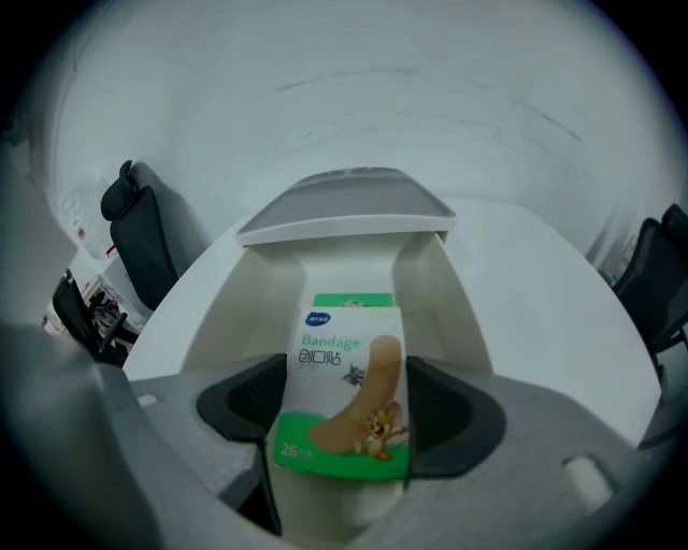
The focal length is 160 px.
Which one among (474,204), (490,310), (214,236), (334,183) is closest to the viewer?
(490,310)

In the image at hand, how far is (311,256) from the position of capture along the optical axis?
18.0cm

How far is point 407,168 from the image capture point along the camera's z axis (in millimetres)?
348

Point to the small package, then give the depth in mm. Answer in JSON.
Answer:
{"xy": [347, 392], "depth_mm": 75}

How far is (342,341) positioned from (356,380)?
0.024m

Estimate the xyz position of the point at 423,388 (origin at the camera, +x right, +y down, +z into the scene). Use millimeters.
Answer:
(37, 53, 63)

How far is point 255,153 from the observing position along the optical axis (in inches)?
13.40

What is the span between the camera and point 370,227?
121 millimetres

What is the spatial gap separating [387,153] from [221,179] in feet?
1.585

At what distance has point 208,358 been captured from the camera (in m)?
0.094

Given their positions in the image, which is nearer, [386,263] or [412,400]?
[412,400]

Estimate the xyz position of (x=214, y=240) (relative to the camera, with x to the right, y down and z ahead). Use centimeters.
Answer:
(-52.2, -14.1, 53.8)

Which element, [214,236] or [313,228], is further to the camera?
[214,236]

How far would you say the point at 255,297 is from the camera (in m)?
0.149

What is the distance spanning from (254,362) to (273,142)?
48.0cm

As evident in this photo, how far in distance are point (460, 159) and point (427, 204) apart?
0.369m

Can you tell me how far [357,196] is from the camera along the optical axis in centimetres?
15.4

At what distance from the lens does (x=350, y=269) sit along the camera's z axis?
0.182 m

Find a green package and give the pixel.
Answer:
(352, 301)
